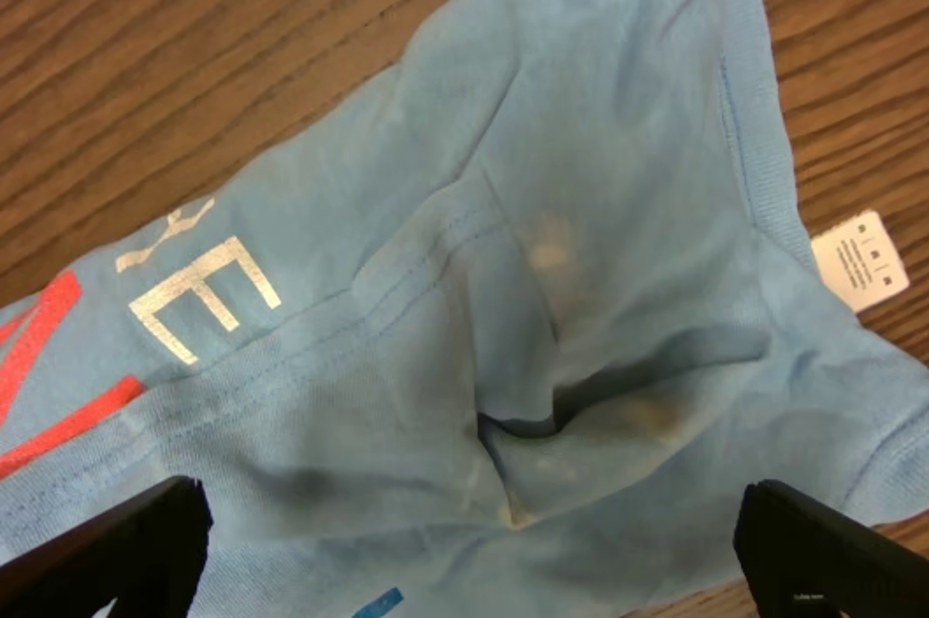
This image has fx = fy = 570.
<question>To get to the white label in this view, which way must the cloth at <475, 344> slide, left or right?</question>
<answer>right</answer>
<question>Given a maximum jaw aperture of 5 centimeters, is the white label too wide to be grasped between the jaws? True or false?</question>
<answer>false</answer>
<question>can you tell me if the cloth at <475, 344> is down or up from the white label in the picture?</question>
<answer>down</answer>
